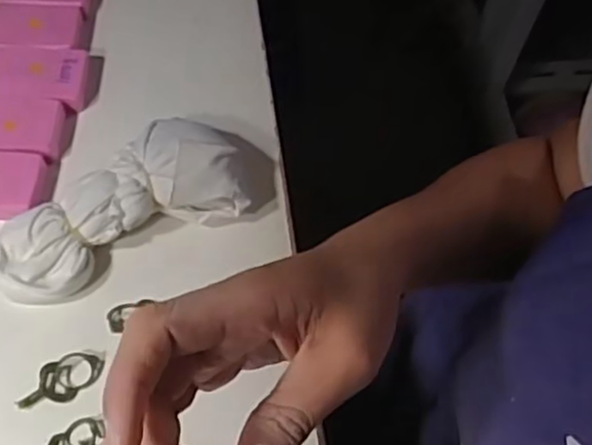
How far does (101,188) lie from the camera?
1.387 feet

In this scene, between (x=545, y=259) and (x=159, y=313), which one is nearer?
(x=159, y=313)

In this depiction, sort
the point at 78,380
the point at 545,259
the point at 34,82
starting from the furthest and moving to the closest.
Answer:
the point at 34,82 → the point at 78,380 → the point at 545,259

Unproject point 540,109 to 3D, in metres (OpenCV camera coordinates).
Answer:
(0.438, -0.203, 1.232)

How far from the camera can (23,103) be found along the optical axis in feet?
1.550

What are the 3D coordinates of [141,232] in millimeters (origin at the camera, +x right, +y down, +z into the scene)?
(-101, 6, 445)

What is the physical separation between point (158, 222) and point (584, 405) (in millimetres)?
277

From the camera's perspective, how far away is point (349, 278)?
0.860 ft

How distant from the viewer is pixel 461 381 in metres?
0.341

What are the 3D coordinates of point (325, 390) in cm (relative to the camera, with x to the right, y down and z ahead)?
(1.0, 6.0, 24.6)

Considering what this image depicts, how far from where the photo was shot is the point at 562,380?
0.284 m

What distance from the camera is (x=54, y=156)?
464 millimetres

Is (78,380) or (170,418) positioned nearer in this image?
(170,418)

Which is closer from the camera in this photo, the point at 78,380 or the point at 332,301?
the point at 332,301

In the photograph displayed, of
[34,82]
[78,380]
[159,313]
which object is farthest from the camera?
[34,82]

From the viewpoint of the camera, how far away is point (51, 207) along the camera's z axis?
0.427 meters

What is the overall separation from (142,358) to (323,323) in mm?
70

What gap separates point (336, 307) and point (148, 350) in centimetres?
7.3

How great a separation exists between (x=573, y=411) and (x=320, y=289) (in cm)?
11.6

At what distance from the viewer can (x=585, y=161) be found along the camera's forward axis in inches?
14.71

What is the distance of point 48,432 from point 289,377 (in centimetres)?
20.3

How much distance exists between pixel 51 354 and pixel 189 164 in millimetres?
141

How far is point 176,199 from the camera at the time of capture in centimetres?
42.2
